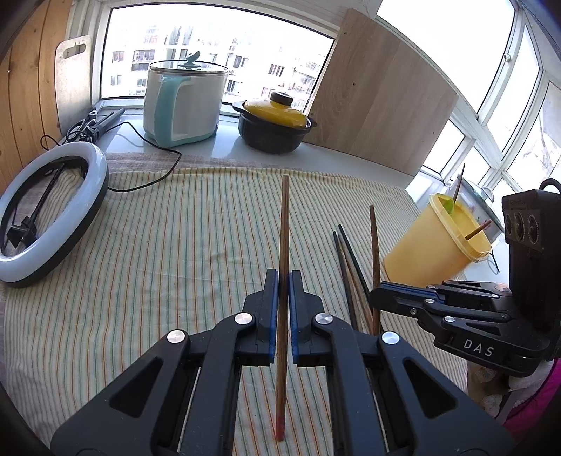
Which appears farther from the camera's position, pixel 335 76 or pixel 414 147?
pixel 414 147

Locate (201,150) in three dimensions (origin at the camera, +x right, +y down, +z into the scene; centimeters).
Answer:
(-15.3, -13.6, 37.9)

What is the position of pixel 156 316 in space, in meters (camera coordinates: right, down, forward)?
(-0.119, 0.090, 0.166)

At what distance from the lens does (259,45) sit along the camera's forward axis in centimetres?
42.6

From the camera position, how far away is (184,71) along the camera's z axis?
26.2cm

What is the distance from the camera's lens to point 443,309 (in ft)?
0.329

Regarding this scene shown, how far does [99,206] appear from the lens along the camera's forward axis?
0.600 ft

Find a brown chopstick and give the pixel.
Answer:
(283, 291)

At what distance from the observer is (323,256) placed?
0.957 feet

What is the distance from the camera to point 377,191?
1.613 ft

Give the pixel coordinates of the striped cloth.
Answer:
(175,245)

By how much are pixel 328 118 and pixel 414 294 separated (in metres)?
0.513

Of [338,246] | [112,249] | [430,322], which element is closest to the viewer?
[430,322]

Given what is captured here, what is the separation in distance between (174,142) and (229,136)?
141mm

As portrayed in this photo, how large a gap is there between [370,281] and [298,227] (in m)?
0.134

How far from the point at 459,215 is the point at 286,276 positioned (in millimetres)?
349

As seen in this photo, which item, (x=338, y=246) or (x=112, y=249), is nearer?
(x=112, y=249)

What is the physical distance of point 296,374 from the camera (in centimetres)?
17.2

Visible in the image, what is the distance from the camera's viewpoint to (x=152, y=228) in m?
0.228
